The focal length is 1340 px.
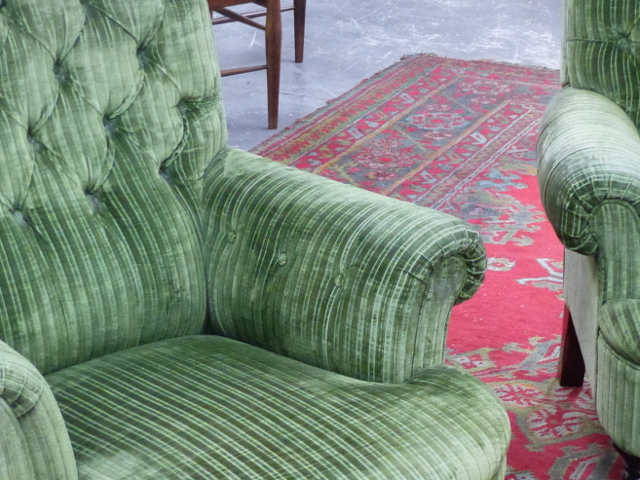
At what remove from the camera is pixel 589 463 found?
2.54 m

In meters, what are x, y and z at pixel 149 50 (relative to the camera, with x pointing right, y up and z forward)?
(-0.27, 0.30, 2.17)

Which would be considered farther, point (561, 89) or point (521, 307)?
point (521, 307)

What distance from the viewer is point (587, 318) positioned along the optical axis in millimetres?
2379

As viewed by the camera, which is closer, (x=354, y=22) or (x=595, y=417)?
(x=595, y=417)

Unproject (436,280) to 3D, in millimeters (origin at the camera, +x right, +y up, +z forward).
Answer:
(169, -59, 1929)

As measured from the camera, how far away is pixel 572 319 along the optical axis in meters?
2.67

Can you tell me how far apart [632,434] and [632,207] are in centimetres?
37

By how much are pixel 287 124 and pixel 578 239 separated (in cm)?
236

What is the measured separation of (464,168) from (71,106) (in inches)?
84.1

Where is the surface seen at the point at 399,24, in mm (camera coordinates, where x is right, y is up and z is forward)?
(332, 887, 5568)

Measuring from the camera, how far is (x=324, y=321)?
1987 mm

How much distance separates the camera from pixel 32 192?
2.05 meters

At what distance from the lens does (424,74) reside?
194 inches

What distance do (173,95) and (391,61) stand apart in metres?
2.99

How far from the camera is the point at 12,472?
5.24ft

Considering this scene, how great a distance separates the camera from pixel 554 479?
2.49 meters

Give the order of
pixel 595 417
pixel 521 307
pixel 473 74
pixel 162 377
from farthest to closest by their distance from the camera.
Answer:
pixel 473 74, pixel 521 307, pixel 595 417, pixel 162 377

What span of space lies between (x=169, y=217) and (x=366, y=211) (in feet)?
1.11

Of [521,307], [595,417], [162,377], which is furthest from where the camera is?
[521,307]

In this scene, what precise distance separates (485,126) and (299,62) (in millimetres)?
914

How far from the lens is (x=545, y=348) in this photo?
299 centimetres

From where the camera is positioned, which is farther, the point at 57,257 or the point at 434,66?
the point at 434,66
